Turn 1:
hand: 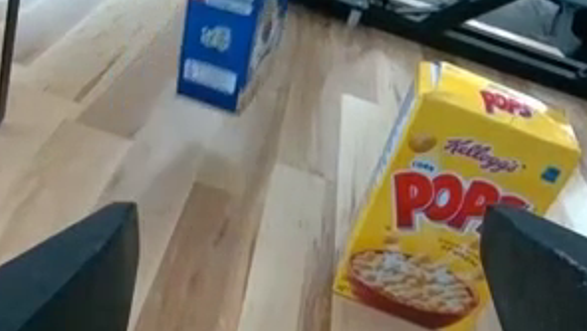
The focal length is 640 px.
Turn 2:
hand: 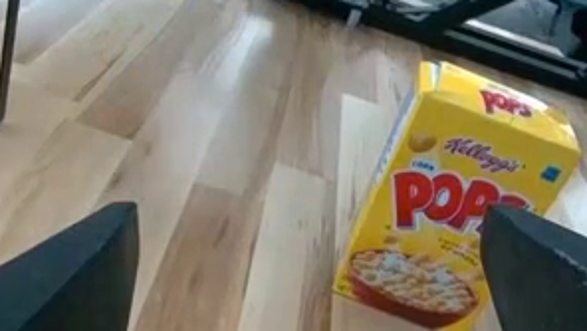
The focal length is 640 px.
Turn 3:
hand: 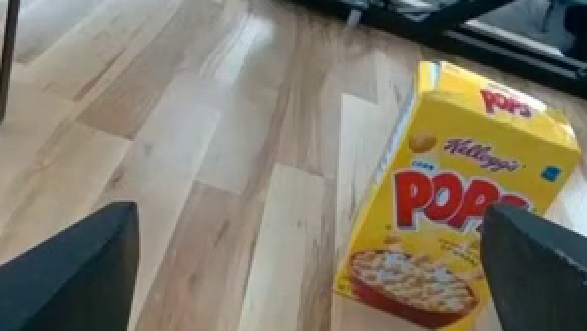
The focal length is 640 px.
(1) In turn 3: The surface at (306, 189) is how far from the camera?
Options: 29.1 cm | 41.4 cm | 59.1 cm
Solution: 41.4 cm
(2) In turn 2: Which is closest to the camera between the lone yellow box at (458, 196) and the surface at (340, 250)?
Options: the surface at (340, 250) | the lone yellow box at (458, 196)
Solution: the lone yellow box at (458, 196)
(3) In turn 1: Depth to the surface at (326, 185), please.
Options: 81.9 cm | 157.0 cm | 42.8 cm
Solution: 42.8 cm
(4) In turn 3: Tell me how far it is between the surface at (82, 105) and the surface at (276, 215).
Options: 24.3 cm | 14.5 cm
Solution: 14.5 cm
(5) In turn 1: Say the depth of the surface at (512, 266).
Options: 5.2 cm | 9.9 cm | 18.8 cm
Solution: 9.9 cm
